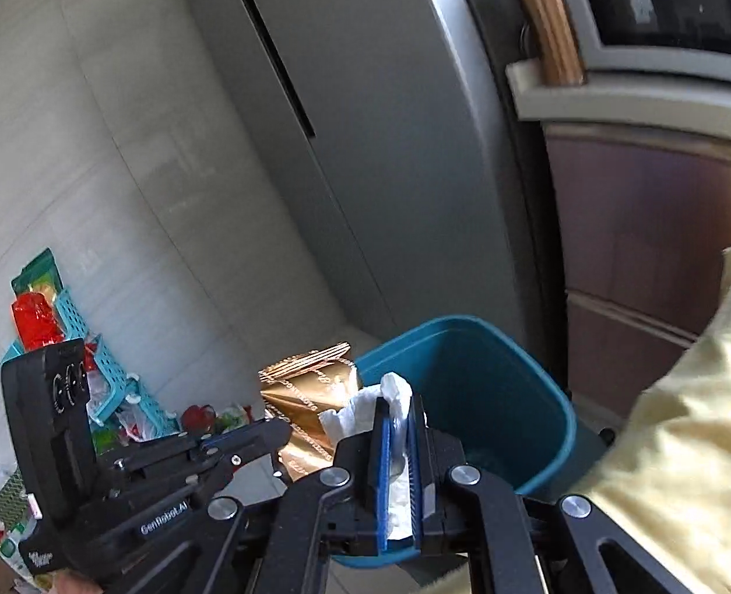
Prompt: Range to the crumpled white tissue at [397, 394] in mm? No need to be exact. Leave out the unit.
Response: 114

Prompt: Tell me: the spot at [381, 372] or the spot at [112, 423], which is nearer the camera?
Response: spot at [381, 372]

Prompt: The spot at [91, 285] is how far from the camera in mm? No need to be exact. Leave out the unit.
Response: 965

Prompt: Say the depth of the spot at [352, 325]. Report lengths in mm. No need to be exact. Leave out the unit.
Response: 1529

Prompt: Could you figure out which of the spot at [247, 167] and the spot at [271, 112] is farther away?
Response: spot at [247, 167]

Prompt: How far away does the spot at [309, 236] sit from the point where this was shot in mm? No need to be exact. Leave out the unit.
Response: 1258

